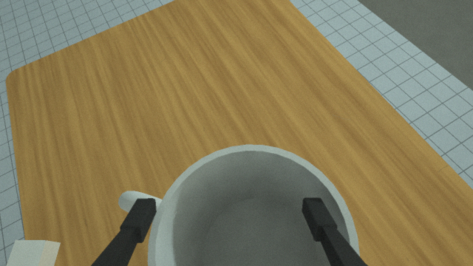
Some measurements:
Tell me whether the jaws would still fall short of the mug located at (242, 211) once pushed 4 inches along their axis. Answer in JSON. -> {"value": false}
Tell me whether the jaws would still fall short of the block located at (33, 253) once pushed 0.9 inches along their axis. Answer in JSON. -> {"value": true}
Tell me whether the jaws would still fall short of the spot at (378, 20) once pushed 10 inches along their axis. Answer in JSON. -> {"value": false}
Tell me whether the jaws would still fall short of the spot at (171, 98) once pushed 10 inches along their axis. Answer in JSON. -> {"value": false}
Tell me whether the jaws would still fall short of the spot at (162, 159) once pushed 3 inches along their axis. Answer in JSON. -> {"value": true}
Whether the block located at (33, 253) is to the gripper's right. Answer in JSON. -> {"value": false}
